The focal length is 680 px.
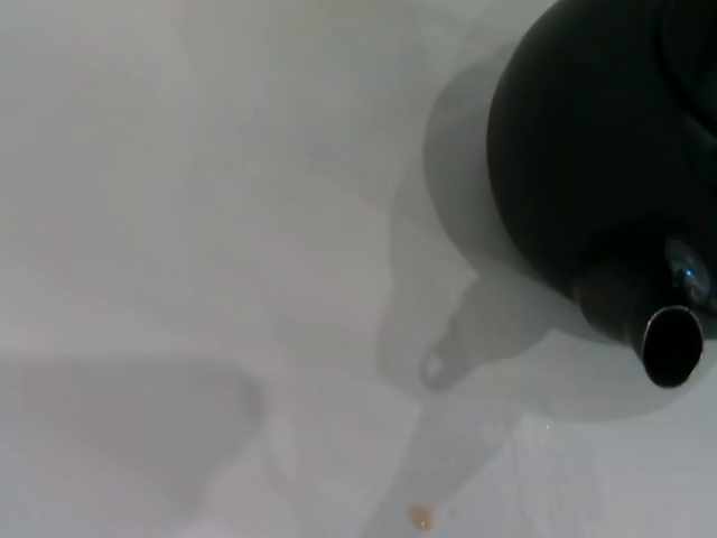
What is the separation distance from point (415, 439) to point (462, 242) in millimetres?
72

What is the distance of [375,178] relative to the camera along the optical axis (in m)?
0.24

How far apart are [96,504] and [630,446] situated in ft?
0.53

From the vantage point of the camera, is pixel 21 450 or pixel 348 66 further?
pixel 348 66

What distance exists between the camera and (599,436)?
8.63 inches

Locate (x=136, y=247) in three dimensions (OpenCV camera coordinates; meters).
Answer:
(-0.069, -0.008, 0.220)

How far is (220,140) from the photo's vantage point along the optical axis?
241 millimetres

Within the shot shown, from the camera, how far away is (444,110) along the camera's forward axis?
263 millimetres

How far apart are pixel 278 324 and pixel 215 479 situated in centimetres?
5.0

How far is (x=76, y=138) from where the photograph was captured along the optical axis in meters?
0.23

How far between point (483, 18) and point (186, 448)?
0.21 metres

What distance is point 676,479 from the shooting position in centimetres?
21.7

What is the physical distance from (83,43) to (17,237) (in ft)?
0.26

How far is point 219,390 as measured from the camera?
20.6 centimetres

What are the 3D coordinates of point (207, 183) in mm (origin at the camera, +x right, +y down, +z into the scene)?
(-49, -30, 233)

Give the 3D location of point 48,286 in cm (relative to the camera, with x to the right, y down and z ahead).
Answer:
(-9.2, 0.4, 21.1)

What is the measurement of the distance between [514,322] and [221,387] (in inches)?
3.90

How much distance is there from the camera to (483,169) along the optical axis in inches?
10.03

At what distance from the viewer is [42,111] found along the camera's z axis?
235 millimetres
